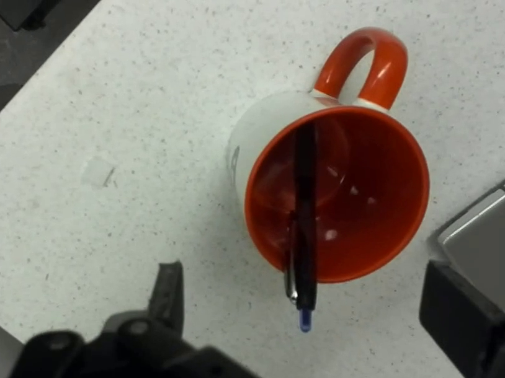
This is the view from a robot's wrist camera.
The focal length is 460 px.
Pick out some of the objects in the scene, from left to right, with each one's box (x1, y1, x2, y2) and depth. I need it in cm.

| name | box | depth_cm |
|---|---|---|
| red and white mug | [228, 28, 429, 283] | 24.8 |
| black pen | [287, 121, 317, 332] | 21.4 |

